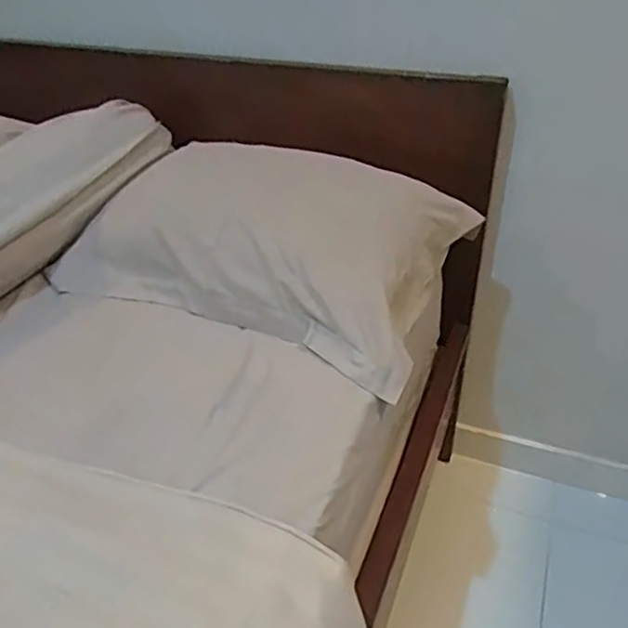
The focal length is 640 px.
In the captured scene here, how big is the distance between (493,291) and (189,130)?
79.0 cm

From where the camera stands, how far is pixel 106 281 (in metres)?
1.100

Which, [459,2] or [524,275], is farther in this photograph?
[524,275]

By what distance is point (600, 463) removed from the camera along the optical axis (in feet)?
5.138

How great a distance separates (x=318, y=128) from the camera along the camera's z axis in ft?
5.287

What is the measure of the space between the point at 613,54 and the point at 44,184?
110.0 cm

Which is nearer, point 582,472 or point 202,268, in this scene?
point 202,268

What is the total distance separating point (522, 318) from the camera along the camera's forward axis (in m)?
1.497

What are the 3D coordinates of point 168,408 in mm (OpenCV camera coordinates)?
(-200, 130, 883)

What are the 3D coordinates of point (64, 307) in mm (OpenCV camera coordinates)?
(-413, -10, 1060)

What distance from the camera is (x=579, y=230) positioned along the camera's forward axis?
1396 millimetres

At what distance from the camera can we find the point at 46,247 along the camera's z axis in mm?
1118

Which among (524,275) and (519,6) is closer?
(519,6)

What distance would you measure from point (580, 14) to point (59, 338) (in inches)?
43.14

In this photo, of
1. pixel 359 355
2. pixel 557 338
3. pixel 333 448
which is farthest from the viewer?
pixel 557 338

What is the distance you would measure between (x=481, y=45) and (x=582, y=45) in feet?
0.623

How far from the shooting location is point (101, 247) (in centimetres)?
113.3

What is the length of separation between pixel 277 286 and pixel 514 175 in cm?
63.0

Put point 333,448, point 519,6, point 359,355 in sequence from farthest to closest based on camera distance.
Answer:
point 519,6, point 359,355, point 333,448

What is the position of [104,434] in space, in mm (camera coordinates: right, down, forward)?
(-276, 158, 844)

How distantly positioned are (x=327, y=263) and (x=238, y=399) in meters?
0.256

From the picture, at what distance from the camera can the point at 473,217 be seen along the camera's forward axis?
4.004 ft

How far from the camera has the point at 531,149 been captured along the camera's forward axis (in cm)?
131.5
